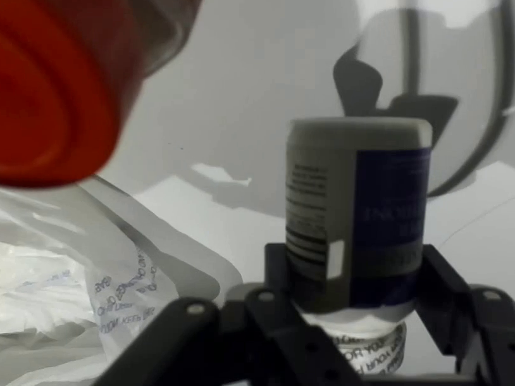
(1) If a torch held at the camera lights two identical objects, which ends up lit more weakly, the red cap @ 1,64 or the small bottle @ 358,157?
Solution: the small bottle
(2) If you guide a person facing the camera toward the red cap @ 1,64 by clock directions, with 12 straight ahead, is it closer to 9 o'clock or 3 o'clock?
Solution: 3 o'clock
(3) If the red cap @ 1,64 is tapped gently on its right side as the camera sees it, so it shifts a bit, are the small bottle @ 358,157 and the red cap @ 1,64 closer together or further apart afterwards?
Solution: further apart
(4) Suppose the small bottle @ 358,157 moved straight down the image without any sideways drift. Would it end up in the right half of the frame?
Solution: yes
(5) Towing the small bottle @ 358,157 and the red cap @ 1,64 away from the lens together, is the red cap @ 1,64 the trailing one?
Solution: yes
